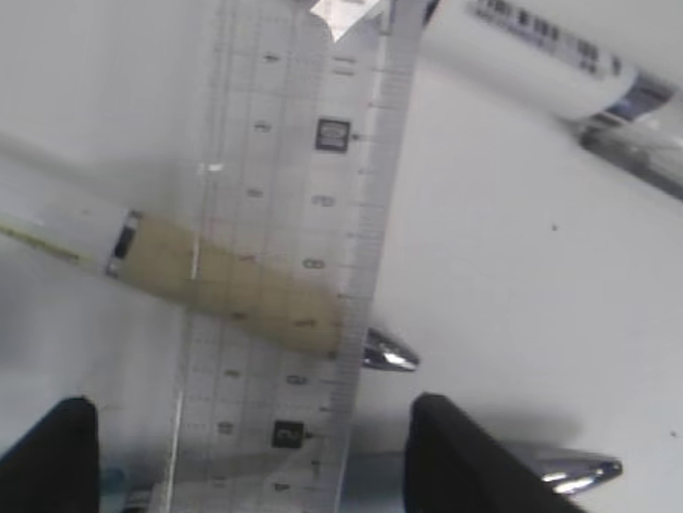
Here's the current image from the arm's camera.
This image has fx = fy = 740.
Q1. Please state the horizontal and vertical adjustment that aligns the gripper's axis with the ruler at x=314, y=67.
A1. Right: 0.4 inches, up: 2.3 inches.

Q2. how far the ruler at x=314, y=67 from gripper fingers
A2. 2.4 inches.

